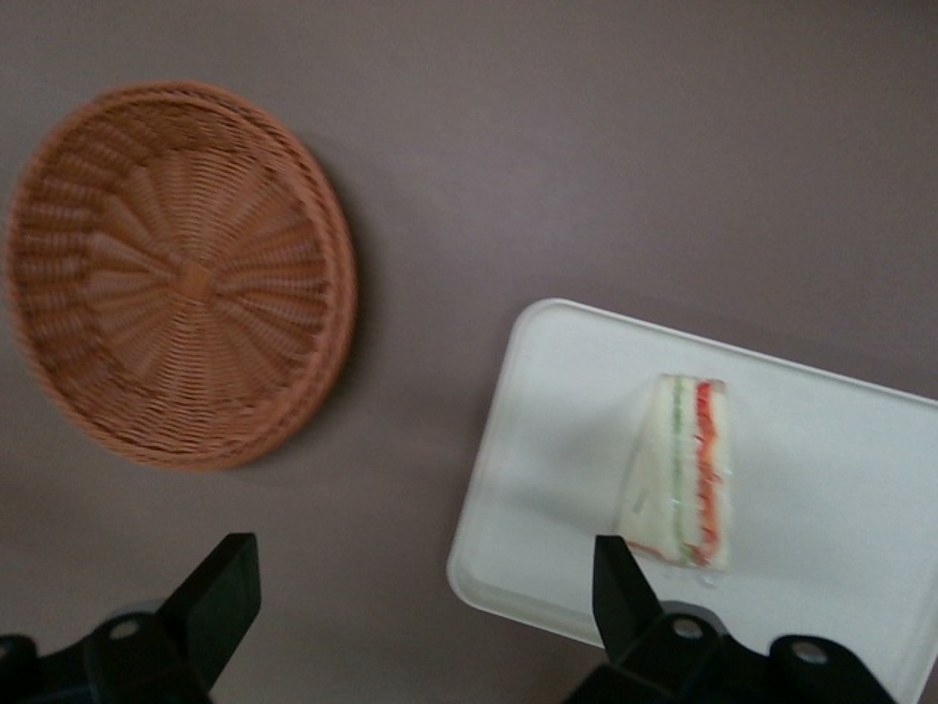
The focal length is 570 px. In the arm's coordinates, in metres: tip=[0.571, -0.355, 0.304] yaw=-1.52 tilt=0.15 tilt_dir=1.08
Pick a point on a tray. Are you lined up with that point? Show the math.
Tray: at (836, 483)
Going straight down, the gripper lands at: (505, 392)
Error right in the picture ≈ 0.254 m
Error up in the picture ≈ -0.070 m
Picture right, in the arm's axes = (cos(yaw), sin(yaw)) = (cos(-1.52), sin(-1.52)) = (0.051, -0.999)
Picture up, in the arm's axes = (-sin(yaw), cos(yaw)) = (0.999, 0.051)
Move = error right × picture right + error up × picture up = 0.254 × (0.051, -0.999) + (-0.070) × (0.999, 0.051) = (-0.057, -0.257) m
New position = tip + move = (0.571, -0.355) + (-0.057, -0.257) = (0.514, -0.612) m
Length of the move = √((-0.057)² + (-0.257)²) = 0.263 m
Lined up (within 0.02 m)? 0.263 ≥ 0.02, so no
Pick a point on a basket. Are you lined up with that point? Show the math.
Basket: at (181, 264)
Going straight down, the gripper lands at: (505, 392)
Error right in the picture ≈ -0.267 m
Error up in the picture ≈ 0.109 m
Picture right, in the arm's axes = (cos(yaw), sin(yaw)) = (cos(-1.52), sin(-1.52)) = (0.051, -0.999)
Picture up, in the arm's axes = (-sin(yaw), cos(yaw)) = (0.999, 0.051)
Move = error right × picture right + error up × picture up = -0.267 × (0.051, -0.999) + 0.109 × (0.999, 0.051) = (0.095, 0.272) m
New position = tip + move = (0.571, -0.355) + (0.095, 0.272) = (0.666, -0.083) m
Length of the move = √(0.095² + 0.272²) = 0.288 m
Lined up (within 0.02 m)? 0.288 ≥ 0.02, so no
